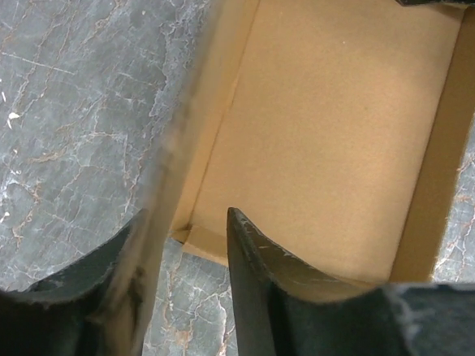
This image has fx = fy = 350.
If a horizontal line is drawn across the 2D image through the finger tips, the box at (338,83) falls above it.
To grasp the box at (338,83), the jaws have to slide right.
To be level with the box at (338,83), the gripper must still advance 11.1 centimeters.
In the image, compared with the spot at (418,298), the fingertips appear higher.
